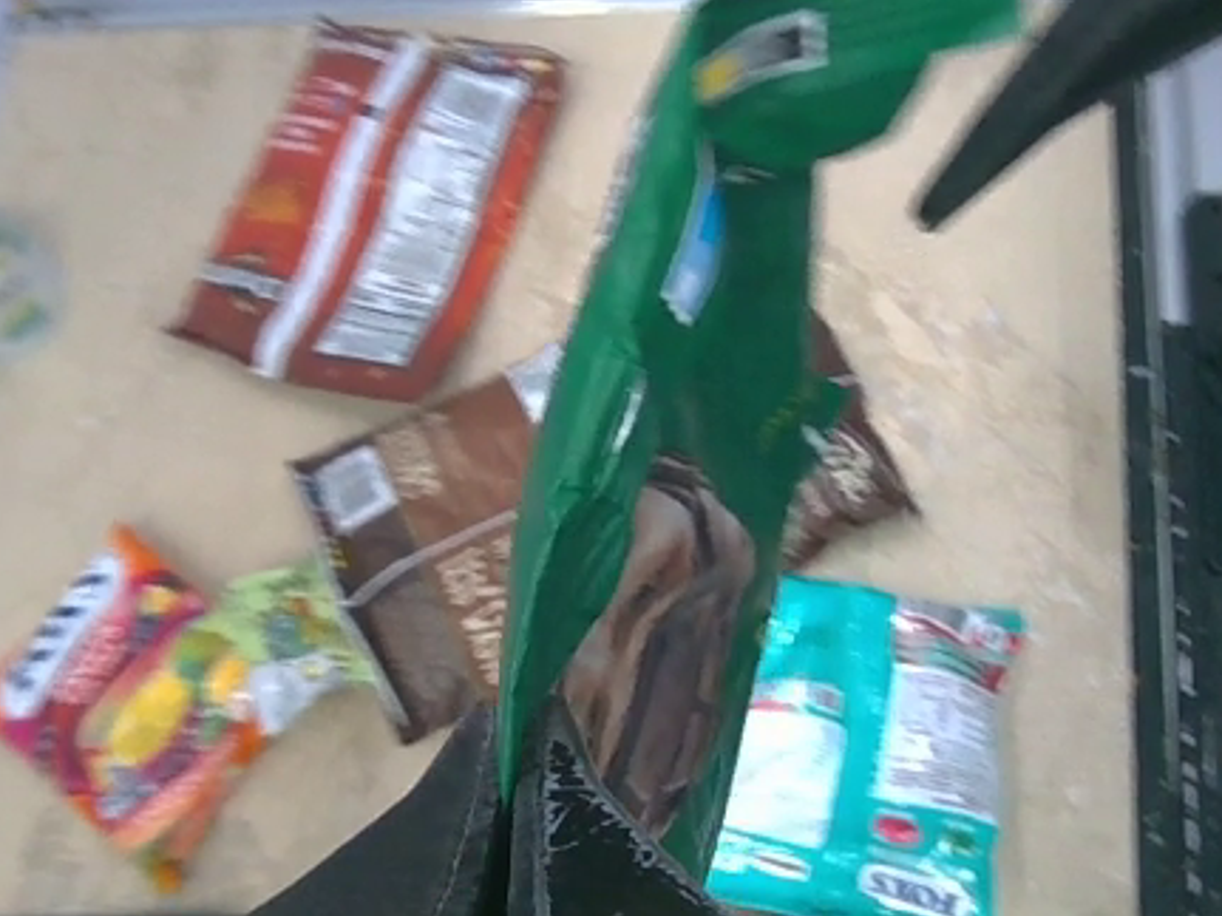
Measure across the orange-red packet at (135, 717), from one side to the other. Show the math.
Actual size: about 10.7 cm
Edge pixels: (67, 793), (212, 633)
Size in the image = sqrt((212 - 67)^2 + (793 - 633)^2) = 216 px
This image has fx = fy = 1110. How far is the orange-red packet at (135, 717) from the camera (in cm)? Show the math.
Depth = focal length * actual size / size in the image = 1110 * 10.7 / 216 = 55.0 cm
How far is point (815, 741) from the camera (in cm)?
46.8
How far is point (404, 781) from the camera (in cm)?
53.6
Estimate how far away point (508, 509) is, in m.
0.54
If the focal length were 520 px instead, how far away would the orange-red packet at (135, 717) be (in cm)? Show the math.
Depth = focal length * actual size / size in the image = 520 * 10.7 / 216 = 25.8 cm
